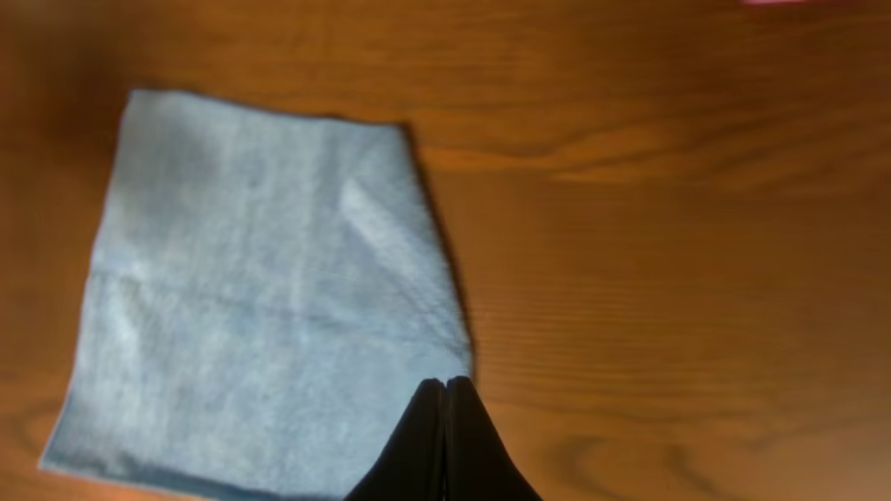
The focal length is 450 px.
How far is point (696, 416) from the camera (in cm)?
31.2
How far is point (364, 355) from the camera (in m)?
0.33
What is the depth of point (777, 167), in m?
0.31
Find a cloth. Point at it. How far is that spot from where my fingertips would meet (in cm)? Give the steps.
Where the fingertips would meet: at (440, 414), depth ≈ 9.5 cm
Cloth: at (270, 315), depth ≈ 33.6 cm
Forward = object depth − fingertip depth = 33.6 − 9.5 = 24.1 cm
Right of the fingertips ≈ -12.7 cm
Down from the fingertips ≈ 1.5 cm
Straight-line distance = √(forward² + right² + down²) = √(24.1² + (-12.7)² + 1.5²) = 27.3 cm
